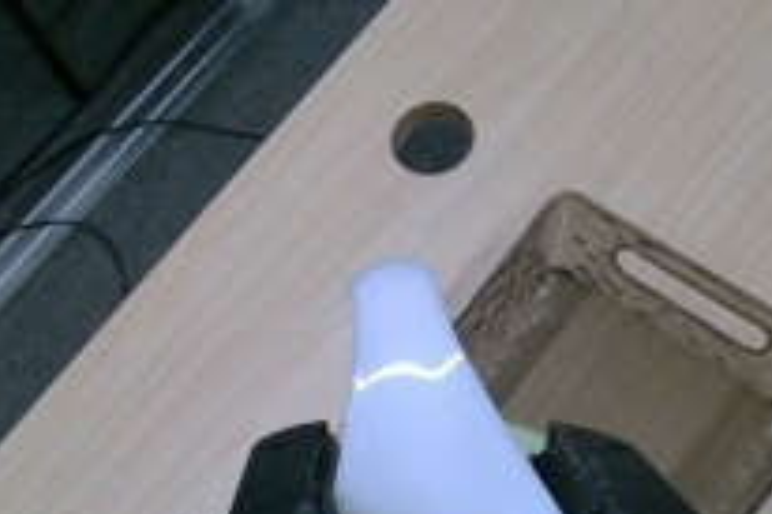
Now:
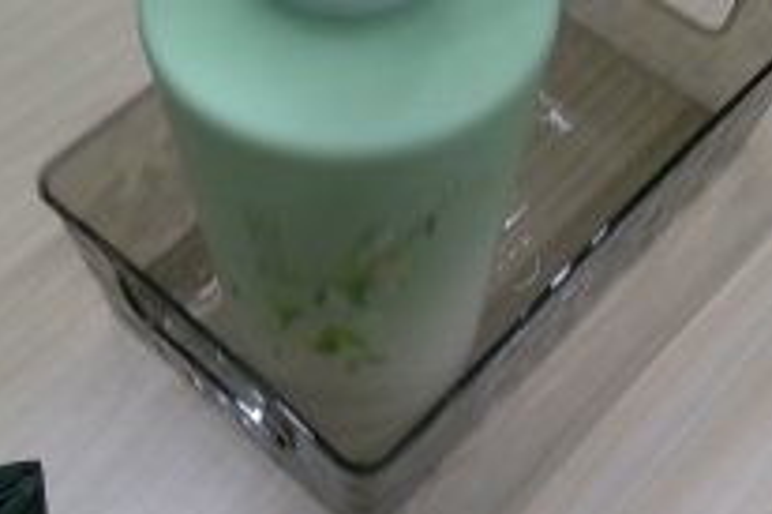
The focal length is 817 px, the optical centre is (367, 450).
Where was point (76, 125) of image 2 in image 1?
[218, 465]
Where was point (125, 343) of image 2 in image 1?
out of view
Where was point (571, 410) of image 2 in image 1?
out of view
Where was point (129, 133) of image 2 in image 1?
out of view
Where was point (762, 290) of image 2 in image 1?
out of view
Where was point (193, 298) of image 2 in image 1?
out of view
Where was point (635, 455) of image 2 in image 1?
out of view
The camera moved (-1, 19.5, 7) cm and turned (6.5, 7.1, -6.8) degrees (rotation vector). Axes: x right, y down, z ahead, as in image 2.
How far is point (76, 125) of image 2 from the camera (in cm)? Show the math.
Match in image 1: (218, 465)
Lens distortion: small
Corrected for the turn = (218, 465) rotated by (-6.5, -7.1, 6.8) degrees = (103, 535)
Disparity in y = 535 - 125 = 410 px
Pixels from centre = 535 - 450 = 85 px
Depth = (focal length · move down - pixels from centre · move ahead) / disparity = (817 · 19.5 - 85 · 7) / 410 = (15931.5 - 595) / 410 = 15336.5 / 410 = 37.4 cm
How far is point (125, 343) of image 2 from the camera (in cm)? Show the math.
Match in image 1: out of view, so can't triangulate
Depth ≈ 33.3 cm
